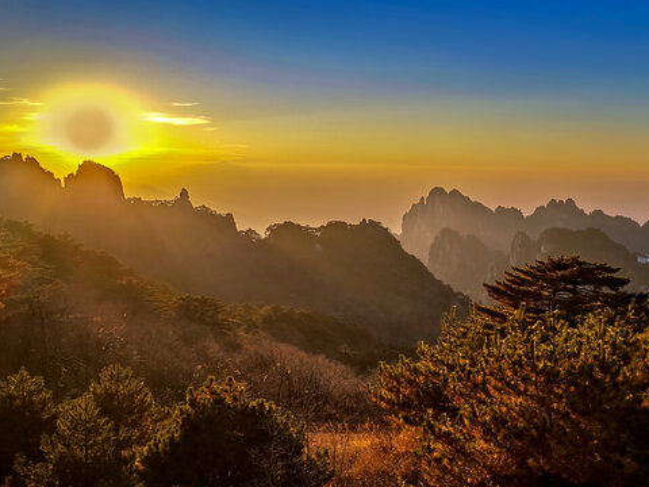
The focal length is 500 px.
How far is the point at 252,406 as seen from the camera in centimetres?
852

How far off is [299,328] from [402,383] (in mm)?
45182

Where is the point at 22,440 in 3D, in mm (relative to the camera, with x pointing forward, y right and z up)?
(10054, -5732, -3773)

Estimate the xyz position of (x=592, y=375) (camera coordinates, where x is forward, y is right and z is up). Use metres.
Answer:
(6.59, 3.73, -1.83)

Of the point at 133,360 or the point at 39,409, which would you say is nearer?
the point at 39,409

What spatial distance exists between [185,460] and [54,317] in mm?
24533

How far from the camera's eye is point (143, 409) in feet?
40.7

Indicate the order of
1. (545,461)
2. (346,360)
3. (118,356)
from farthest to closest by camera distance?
(346,360), (118,356), (545,461)

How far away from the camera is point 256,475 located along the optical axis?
7.89 metres

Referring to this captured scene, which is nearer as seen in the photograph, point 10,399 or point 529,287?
point 10,399

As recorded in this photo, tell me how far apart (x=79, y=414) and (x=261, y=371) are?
80.1ft

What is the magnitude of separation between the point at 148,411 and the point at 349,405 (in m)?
15.3

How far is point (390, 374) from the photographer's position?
13.1 meters

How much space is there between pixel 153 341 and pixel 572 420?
1164 inches

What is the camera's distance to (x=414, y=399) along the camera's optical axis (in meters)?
11.7

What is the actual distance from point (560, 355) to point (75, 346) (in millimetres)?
26008

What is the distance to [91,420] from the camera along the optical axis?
811cm

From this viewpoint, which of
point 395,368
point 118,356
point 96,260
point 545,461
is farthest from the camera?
point 96,260

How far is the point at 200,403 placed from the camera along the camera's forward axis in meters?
8.55

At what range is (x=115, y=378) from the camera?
1338 centimetres

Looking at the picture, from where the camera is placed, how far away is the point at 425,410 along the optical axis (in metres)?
11.3

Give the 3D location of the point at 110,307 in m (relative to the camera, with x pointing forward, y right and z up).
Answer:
(39.94, -16.34, -4.97)

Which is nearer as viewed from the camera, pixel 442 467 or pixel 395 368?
pixel 442 467
